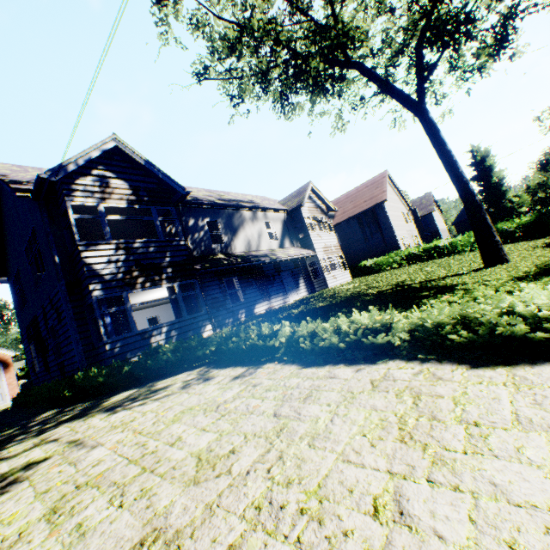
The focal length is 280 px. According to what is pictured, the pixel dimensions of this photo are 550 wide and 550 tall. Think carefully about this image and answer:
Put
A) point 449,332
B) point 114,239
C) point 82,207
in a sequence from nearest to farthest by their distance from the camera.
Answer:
point 449,332 < point 82,207 < point 114,239

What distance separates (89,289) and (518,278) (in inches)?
507

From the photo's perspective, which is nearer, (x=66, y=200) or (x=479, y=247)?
(x=66, y=200)

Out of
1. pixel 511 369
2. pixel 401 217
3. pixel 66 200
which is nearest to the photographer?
pixel 511 369

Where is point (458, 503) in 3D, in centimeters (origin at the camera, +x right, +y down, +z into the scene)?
(111, 138, 167)

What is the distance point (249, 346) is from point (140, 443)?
3.04 metres

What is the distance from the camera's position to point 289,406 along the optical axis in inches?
138

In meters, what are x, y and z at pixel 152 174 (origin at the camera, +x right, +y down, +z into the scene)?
(-5.45, -4.50, 12.24)

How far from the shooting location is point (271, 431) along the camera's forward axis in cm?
303

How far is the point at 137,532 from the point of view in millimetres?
2090

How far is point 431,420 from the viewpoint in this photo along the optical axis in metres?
2.51

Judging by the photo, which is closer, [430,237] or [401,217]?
[401,217]

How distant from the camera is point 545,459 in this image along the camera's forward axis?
1.81m

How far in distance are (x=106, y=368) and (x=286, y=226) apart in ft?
49.7

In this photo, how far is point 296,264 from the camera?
20.4 m

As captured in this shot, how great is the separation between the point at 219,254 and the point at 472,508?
47.3 ft

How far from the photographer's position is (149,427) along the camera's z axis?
4004 mm

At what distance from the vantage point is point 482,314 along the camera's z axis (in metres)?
3.71

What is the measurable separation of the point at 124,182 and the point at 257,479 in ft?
40.0

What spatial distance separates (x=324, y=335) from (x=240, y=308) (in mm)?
10760

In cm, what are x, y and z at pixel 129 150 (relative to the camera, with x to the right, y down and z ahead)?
(-602, -513, 1137)

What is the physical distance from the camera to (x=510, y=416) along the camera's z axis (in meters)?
2.30

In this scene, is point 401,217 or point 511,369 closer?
point 511,369
